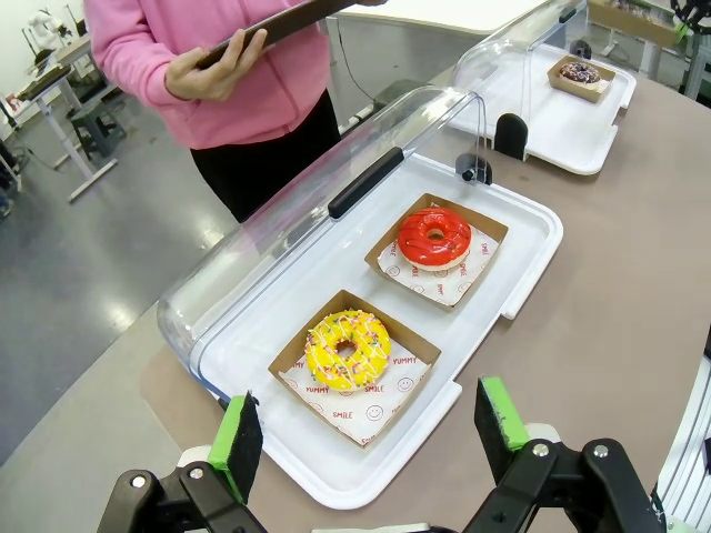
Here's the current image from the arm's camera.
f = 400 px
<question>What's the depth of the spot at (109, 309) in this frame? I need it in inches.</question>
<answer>70.4 in</answer>
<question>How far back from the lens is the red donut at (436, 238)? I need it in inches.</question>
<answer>19.8 in</answer>
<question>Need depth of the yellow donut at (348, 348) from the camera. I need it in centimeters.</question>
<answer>43.6 cm</answer>
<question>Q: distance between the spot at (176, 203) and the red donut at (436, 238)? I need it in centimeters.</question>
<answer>206.2 cm</answer>
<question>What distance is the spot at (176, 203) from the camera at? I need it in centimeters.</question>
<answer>217.6 cm</answer>
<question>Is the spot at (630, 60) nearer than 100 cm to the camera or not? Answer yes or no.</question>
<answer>no</answer>
